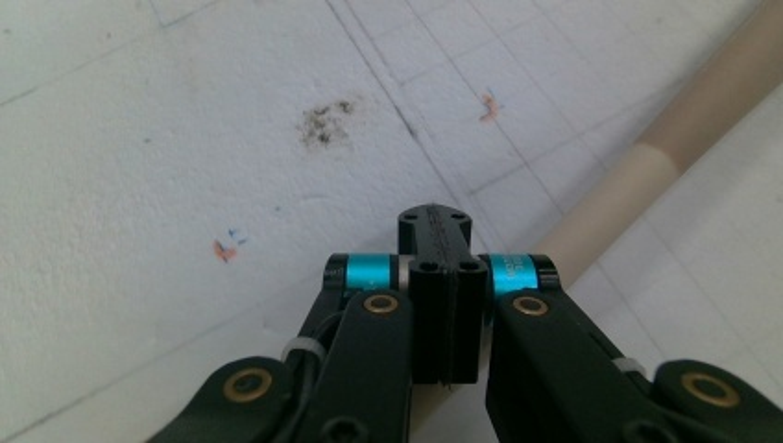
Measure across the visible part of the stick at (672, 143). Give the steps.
Real span ≈ 1.7 cm
Opposite edges: (652, 124), (694, 164)
Span in pixels = √((694 - 652)² + (164 - 124)²) = 58 px
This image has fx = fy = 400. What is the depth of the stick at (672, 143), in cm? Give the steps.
Distance from the camera = focal length · real span / span in pixels = 400 · 1.7 / 58 = 11.7 cm
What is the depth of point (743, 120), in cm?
12.2
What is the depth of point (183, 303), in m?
0.121
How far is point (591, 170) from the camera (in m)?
0.122
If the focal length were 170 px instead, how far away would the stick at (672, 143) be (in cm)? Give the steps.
Distance from the camera = focal length · real span / span in pixels = 170 · 1.7 / 58 = 5.0 cm
